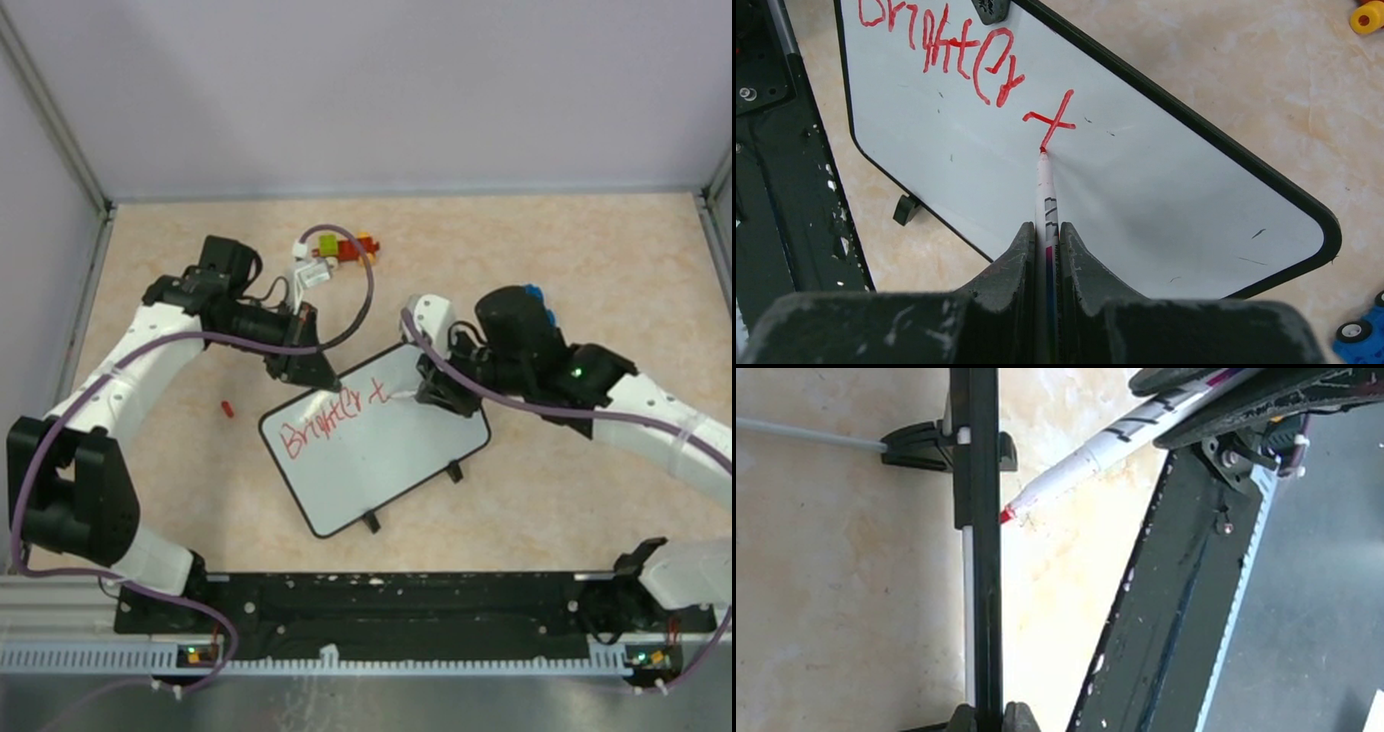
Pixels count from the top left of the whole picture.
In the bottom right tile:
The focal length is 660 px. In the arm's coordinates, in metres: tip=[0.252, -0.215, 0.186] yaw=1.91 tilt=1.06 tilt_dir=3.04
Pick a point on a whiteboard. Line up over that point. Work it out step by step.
Whiteboard: at (984, 620)
Where the gripper would land: (754, 690)
Error right in the picture ~ -0.013 m, ignoring height (the point only appears right of the landing spot because of the viewpoint)
Error up in the picture ~ 0.021 m
Picture right, in the arm's axes = (cos(yaw), sin(yaw)) = (cos(1.91), sin(1.91)) = (-0.333, 0.943)
Picture up, in the arm's axes = (-sin(yaw), cos(yaw)) = (-0.943, -0.333)
Move = error right * picture right + error up * picture up = -0.013 * (-0.333, 0.943) + 0.021 * (-0.943, -0.333) = (-0.015, -0.019) m
Target = tip + move = (0.252, -0.215) + (-0.015, -0.019) = (0.237, -0.234) m
Length of the move = sqrt((-0.015)**2 + (-0.019)**2) = 0.024 m
Lined up to begin with (within 0.02 m)? 0.024 >= 0.02, so no
